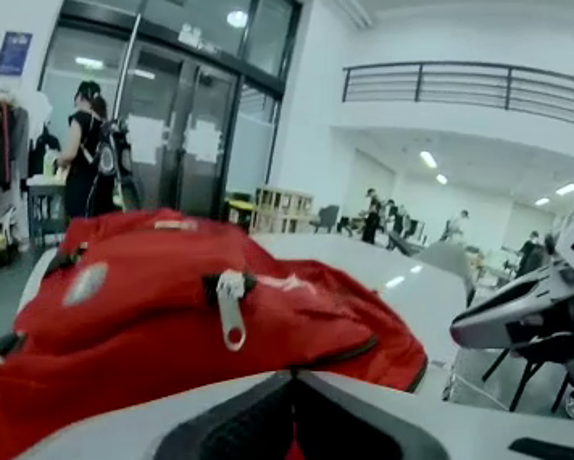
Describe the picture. A gripper points at a red bag with a large zipper pull on a white table, in a bright, high-ceilinged room with people in the background.
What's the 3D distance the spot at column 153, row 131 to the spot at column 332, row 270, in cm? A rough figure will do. Around 320 cm.
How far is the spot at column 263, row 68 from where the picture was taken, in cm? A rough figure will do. Around 370 cm.
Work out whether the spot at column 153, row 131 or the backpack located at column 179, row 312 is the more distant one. The spot at column 153, row 131.
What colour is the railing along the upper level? Black or dark grey.
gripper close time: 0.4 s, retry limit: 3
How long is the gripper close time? The gripper close time is 0.4 s.
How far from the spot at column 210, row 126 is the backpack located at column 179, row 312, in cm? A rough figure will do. Around 373 cm.
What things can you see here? I can see a red bag, white tables, a dark gripper, part of another robot arm, several people, glass doors and a balcony railing.
